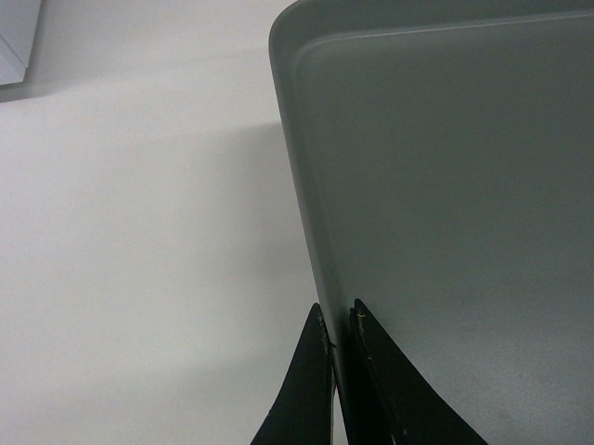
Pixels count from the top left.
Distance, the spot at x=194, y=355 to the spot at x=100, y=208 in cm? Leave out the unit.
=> 10.8
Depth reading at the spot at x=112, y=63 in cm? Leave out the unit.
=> 28.8
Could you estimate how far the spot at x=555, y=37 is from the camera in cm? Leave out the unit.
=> 16.2
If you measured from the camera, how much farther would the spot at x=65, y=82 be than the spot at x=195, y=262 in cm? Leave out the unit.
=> 8.3
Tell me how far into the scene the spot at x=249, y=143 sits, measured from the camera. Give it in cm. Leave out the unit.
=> 23.7
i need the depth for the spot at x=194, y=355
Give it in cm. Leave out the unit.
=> 16.8
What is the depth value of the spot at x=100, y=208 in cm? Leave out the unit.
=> 21.5
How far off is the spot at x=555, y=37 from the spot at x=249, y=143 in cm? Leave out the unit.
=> 16.5
